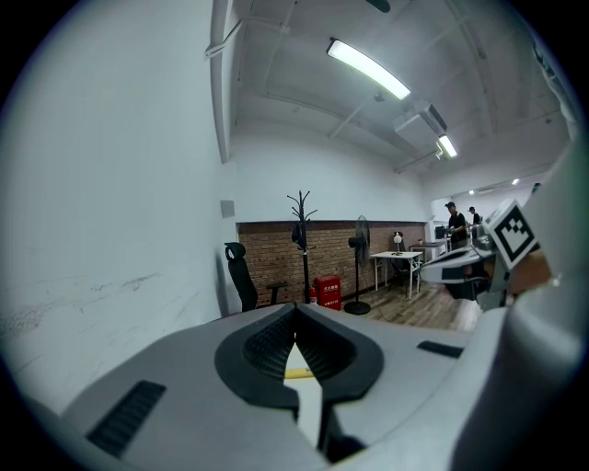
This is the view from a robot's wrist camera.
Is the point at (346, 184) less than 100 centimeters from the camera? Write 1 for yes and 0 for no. 0
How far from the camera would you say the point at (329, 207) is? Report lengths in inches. ~89.6 inches.
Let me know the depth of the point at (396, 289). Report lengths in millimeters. ~2452 millimeters.
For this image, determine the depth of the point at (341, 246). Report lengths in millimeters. ~2477 millimeters.
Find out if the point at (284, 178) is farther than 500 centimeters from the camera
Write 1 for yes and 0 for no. 0
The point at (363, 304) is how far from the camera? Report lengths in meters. ~2.063 meters.
